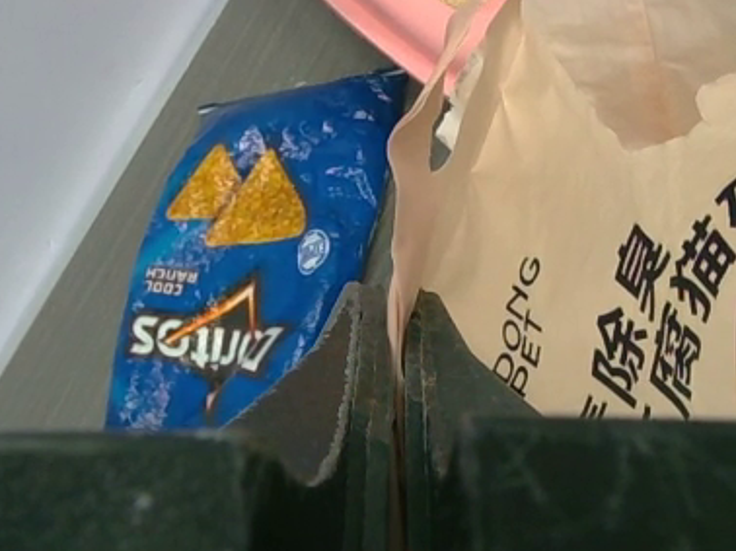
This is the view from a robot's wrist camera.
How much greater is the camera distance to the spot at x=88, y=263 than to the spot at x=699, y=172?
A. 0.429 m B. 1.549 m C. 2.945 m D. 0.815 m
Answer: A. 0.429 m
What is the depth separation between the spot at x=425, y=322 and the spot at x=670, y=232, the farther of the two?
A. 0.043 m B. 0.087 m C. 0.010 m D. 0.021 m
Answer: B. 0.087 m
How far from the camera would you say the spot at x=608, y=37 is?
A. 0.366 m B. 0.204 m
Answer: B. 0.204 m
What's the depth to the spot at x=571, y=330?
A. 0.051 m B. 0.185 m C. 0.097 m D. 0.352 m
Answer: B. 0.185 m
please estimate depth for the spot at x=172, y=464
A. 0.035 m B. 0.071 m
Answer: A. 0.035 m
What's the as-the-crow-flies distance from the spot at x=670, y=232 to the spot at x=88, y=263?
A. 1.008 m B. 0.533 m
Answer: B. 0.533 m
